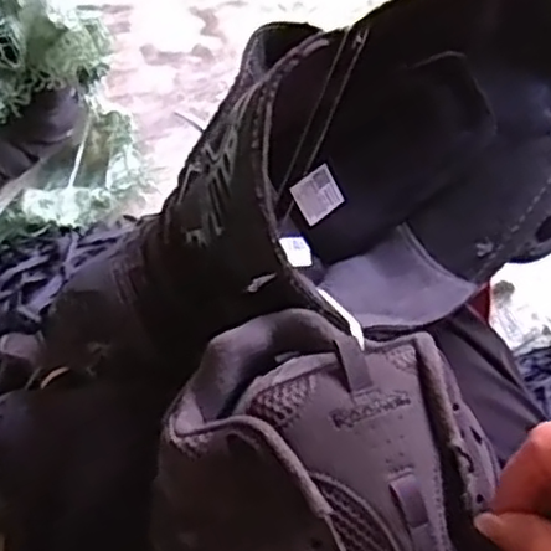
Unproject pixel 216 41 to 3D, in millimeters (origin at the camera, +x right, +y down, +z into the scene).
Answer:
(-96, -378, 1310)

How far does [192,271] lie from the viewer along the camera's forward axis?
0.507 m

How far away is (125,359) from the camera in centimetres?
50.7

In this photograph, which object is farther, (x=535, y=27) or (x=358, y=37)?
(x=535, y=27)

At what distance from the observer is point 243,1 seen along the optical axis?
136.3 centimetres

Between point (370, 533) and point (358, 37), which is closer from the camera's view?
point (370, 533)

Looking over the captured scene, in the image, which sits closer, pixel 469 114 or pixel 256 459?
pixel 256 459

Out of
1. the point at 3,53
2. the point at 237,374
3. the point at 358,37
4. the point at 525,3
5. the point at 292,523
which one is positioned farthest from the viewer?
the point at 3,53

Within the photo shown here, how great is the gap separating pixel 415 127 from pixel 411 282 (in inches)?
3.57

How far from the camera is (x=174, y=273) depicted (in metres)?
0.511

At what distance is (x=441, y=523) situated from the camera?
318 millimetres

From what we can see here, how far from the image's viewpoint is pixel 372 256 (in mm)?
469

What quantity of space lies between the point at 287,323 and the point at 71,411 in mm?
144

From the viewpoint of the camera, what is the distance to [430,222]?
0.469 metres

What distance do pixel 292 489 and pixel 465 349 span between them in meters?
0.179

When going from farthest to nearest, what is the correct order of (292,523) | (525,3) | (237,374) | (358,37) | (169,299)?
(169,299), (525,3), (358,37), (237,374), (292,523)

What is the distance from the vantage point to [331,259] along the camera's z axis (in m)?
0.473

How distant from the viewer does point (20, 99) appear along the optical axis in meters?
0.938

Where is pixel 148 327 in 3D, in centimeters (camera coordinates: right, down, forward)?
(-8.0, 3.3, 50.8)

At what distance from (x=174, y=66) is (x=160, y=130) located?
0.143m

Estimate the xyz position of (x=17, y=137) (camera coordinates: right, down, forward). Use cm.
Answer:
(-31.8, -17.1, 98.7)

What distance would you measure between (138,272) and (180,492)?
0.723 feet

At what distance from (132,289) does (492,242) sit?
0.224 meters
